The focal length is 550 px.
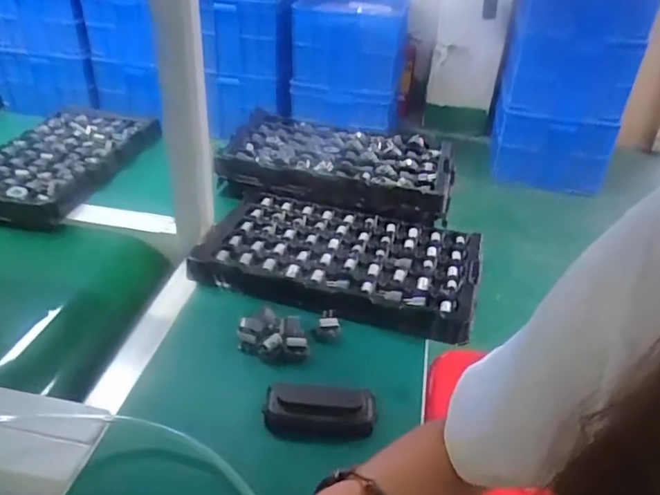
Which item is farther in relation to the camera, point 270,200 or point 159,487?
point 270,200

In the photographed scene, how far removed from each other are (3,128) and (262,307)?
2.369 feet

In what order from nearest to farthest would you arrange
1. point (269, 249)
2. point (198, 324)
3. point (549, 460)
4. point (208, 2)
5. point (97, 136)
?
point (549, 460), point (198, 324), point (269, 249), point (97, 136), point (208, 2)

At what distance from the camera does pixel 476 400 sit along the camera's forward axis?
42.7cm

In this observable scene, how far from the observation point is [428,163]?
915 mm

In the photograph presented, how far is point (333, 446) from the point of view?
52.8cm

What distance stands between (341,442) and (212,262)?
0.295 m

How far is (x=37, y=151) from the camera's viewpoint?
0.960 meters

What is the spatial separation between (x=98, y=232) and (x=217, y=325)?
253 mm

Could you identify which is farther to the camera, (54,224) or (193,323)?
(54,224)

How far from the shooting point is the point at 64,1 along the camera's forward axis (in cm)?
247.3

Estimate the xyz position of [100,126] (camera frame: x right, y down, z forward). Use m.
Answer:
(-0.437, -0.230, 1.058)

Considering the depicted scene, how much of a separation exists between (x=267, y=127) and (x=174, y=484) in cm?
65.5

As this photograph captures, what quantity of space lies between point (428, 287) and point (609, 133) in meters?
2.096

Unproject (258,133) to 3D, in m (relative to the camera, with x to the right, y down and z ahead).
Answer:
(-0.124, -0.198, 0.964)

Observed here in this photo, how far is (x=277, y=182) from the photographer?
888 mm

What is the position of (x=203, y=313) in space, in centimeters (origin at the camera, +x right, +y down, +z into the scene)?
(-15.9, 8.3, 69.6)

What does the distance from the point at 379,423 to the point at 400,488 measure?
164 millimetres

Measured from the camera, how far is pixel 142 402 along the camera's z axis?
549 mm

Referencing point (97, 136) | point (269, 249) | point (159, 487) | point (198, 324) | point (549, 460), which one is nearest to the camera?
point (549, 460)

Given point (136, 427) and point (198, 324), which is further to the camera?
point (198, 324)

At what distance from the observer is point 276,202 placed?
0.861 meters

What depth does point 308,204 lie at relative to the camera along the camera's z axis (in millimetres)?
855
